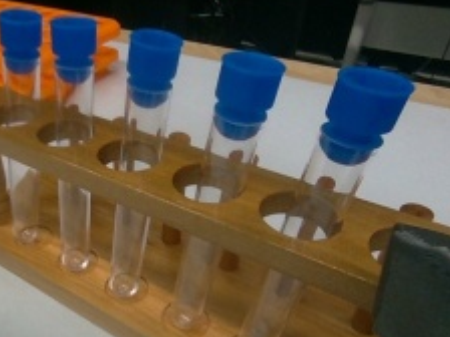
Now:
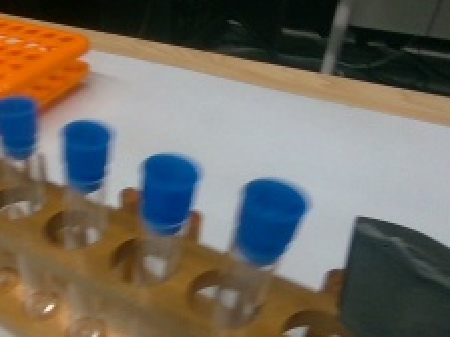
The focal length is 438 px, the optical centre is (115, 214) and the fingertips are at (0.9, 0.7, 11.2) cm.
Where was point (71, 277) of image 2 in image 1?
[128, 200]
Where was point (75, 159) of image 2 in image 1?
[138, 60]
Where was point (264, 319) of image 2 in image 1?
[346, 234]
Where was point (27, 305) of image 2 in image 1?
[62, 261]
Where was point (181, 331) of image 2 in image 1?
[256, 242]
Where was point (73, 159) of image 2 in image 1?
[135, 61]
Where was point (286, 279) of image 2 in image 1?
[365, 201]
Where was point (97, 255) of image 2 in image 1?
[157, 176]
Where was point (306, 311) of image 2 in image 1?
[390, 229]
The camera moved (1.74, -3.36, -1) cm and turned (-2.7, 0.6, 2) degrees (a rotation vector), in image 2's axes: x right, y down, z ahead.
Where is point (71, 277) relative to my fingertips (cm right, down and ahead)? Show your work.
Match in image 1: (128, 200)
Lens distortion: small
Without the rotation = (128, 200) rotated by (2.7, -0.6, -2) degrees = (123, 179)
Disparity in y = 179 - 277 = -98 px
Pixels from centre = 179 - 214 = -35 px
Depth = (focal length · move down - pixels from centre · move ahead) / disparity = (438 · (-3.36) - (-35) · (-1)) / (-98) = (-1471.68 - 35) / (-98) = -1506.68 / (-98) = 15.4 cm
Right of the camera = (x - centre x) · depth / focal length = (71 - 115) · 15.4 / 438 = -1.5 cm
Down from the camera = (y - centre y) · depth / focal length = (277 - 214) · 15.4 / 438 = 2.2 cm
Offset = (right, down, depth) - fingertips = (-1.5, 2.2, 15.4) - (0.9, 0.7, 11.2) = (-2.4, 1.5, 4.2) cm
Between the fingers? no
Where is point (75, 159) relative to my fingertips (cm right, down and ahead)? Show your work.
Match in image 1: (138, 60)
Lens distortion: small
Without the rotation = (138, 60) rotated by (2.7, -0.6, -2) degrees = (128, 36)
Disparity in y = 36 - 159 = -123 px
Pixels from centre = 36 - 214 = -178 px
Depth = (focal length · move down - pixels from centre · move ahead) / disparity = (438 · (-3.36) - (-178) · (-1)) / (-123) = (-1471.68 - 178) / (-123) = -1649.68 / (-123) = 13.4 cm
Right of the camera = (x - centre x) · depth / focal length = (75 - 115) · 13.4 / 438 = -1.2 cm
Down from the camera = (y - centre y) · depth / focal length = (159 - 214) · 13.4 / 438 = -1.7 cm
Offset = (right, down, depth) - fingertips = (-1.2, -1.7, 13.4) - (0.9, 0.7, 11.2) = (-2.1, -2.4, 2.2) cm
Between the fingers? no
